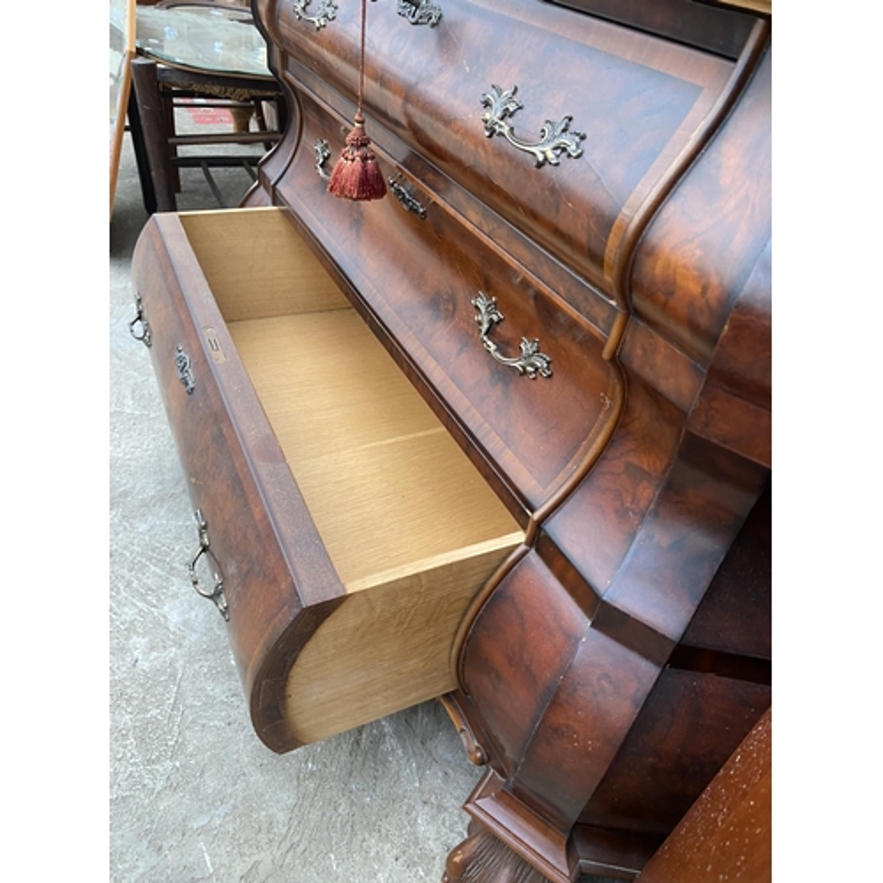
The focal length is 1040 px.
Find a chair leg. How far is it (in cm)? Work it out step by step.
Pixel: (154, 133)
Edges: (142, 59), (168, 211)
Size in the image = √((168 − 142)² + (211 − 59)²) = 154 px
True size ≈ 29.3 cm
Distance = focal length × true size ÷ size in the image = 1040 × 29.3 ÷ 154 = 197.9 cm
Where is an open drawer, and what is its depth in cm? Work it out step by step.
Pixel: (308, 479)
Edges: (207, 214), (398, 707)
Size in the image = √((398 − 207)² + (707 − 214)²) = 529 px
True size ≈ 57.1 cm
Distance = focal length × true size ÷ size in the image = 1040 × 57.1 ÷ 529 = 112.3 cm
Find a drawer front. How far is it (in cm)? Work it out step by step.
Pixel: (447, 324)
Edges: (299, 90), (581, 458)
Size in the image = √((581 − 299)² + (458 − 90)²) = 464 px
True size ≈ 47.2 cm
Distance = focal length × true size ÷ size in the image = 1040 × 47.2 ÷ 464 = 105.8 cm
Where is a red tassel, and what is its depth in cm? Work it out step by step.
Pixel: (357, 168)
Edges: (357, 112), (357, 198)
Size in the image = 198 − 112 = 86 px
True size ≈ 8.8 cm
Distance = focal length × true size ÷ size in the image = 1040 × 8.8 ÷ 86 = 106.4 cm
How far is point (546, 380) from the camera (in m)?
0.975
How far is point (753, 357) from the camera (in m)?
0.730
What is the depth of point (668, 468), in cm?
85.0
